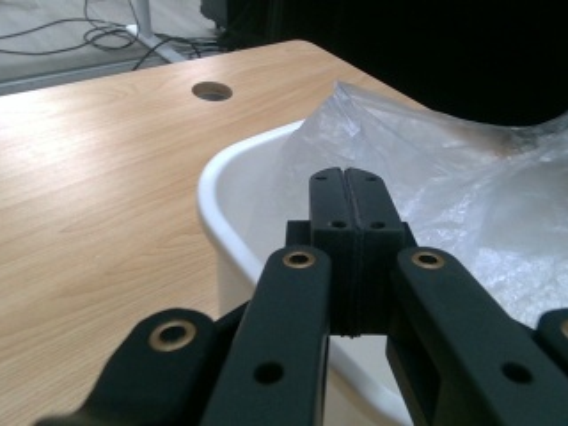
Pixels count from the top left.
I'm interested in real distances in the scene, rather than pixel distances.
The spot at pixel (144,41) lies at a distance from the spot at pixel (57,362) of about 1926 millimeters.
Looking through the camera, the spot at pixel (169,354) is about 56 millimeters away.
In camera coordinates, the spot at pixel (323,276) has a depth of 71 millimeters.
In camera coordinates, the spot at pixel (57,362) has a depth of 234 millimeters.
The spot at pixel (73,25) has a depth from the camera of 1903 millimeters.
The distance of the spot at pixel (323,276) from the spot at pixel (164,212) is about 281 millimeters.
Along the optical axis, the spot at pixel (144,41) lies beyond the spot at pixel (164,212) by 1529 millimeters.
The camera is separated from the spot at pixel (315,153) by 148 millimeters.
